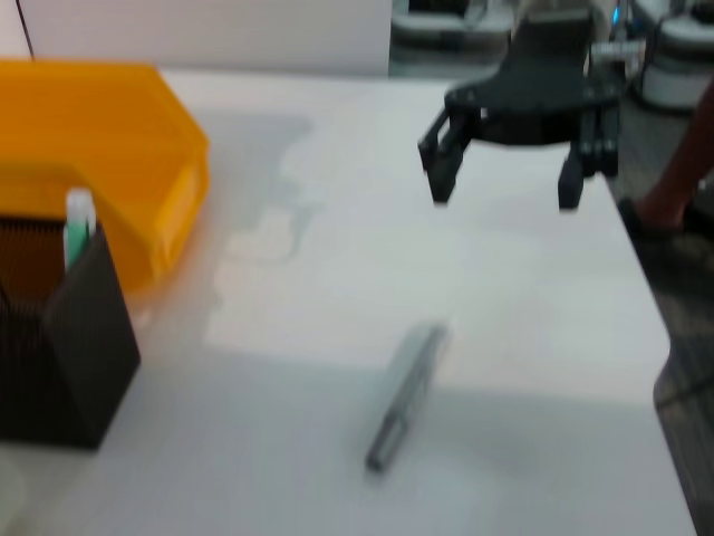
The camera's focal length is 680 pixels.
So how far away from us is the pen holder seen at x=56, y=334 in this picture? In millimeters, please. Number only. 307
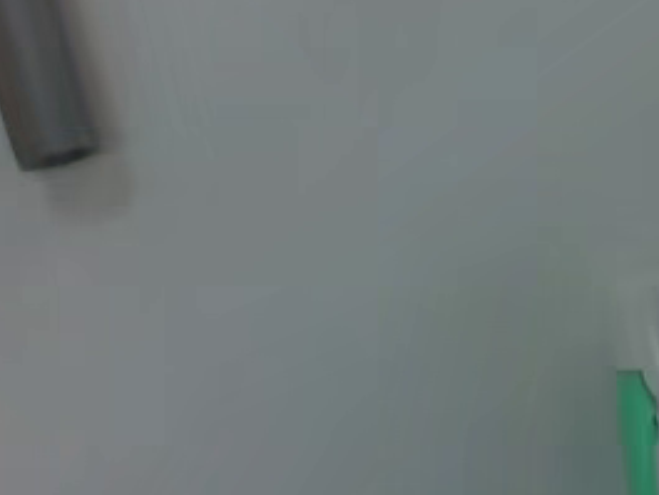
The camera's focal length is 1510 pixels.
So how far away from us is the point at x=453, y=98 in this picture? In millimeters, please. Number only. 208
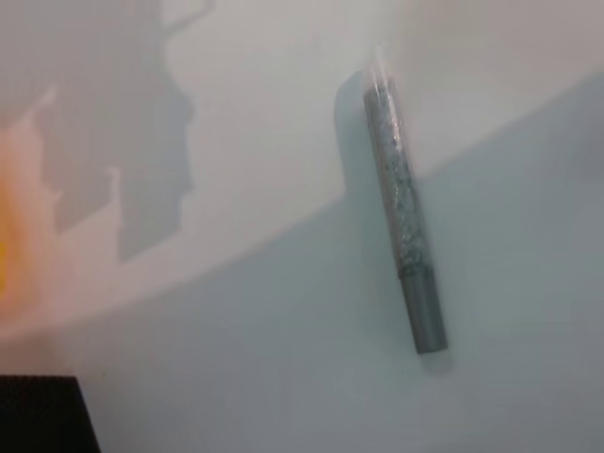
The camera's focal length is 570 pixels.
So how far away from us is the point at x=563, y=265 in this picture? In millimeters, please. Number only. 221
